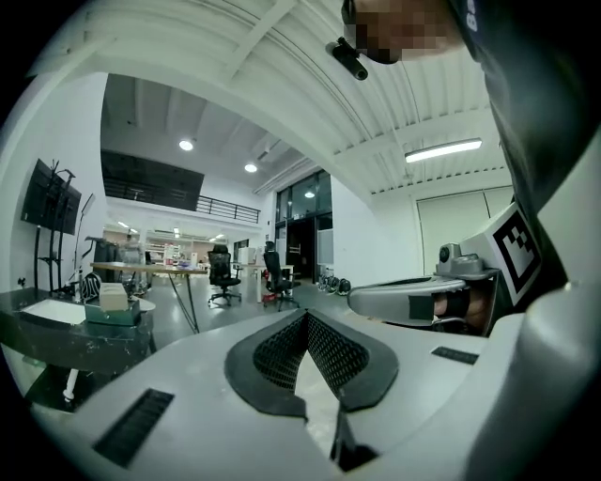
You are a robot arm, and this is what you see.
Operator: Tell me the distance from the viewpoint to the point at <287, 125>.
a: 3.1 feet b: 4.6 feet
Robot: b
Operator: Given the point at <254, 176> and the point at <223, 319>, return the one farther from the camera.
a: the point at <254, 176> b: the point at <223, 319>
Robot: a
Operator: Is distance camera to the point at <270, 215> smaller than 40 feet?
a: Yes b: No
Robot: a
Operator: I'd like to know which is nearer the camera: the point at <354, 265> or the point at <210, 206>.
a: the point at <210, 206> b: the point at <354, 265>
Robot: b
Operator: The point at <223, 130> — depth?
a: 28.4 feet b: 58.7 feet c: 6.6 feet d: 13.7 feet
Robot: d
